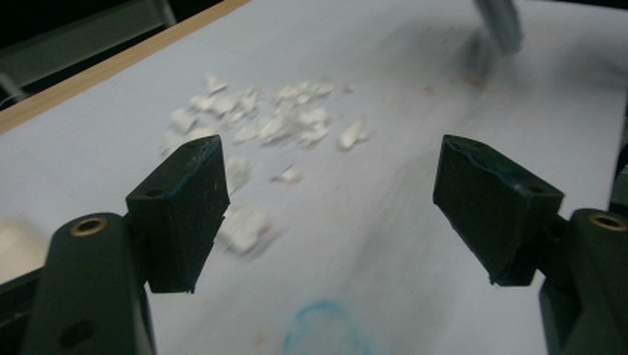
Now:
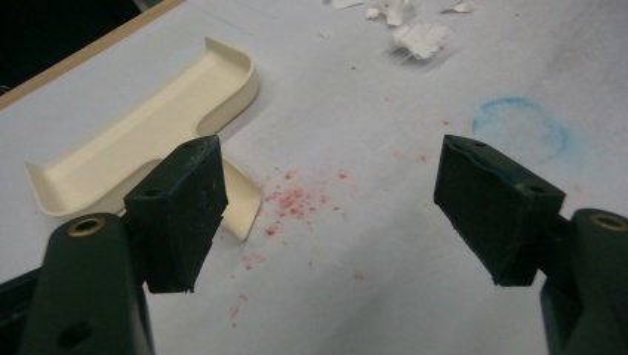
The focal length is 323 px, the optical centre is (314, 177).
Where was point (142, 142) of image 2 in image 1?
out of view
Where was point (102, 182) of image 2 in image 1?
out of view
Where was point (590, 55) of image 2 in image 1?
[392, 244]
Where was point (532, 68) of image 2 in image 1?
[345, 260]
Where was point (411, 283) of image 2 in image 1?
out of view
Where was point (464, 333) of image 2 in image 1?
out of view
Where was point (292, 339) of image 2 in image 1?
out of view
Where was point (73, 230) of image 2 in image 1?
on the gripper
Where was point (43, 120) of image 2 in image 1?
out of view
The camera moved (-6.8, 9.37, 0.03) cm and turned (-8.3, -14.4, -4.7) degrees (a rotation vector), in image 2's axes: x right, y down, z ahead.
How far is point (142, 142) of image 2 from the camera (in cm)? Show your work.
In image 1: out of view, so can't triangulate
Depth by eye ≈ 24.4 cm
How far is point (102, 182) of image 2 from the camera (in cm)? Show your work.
In image 1: out of view, so can't triangulate
Depth by eye ≈ 22.9 cm
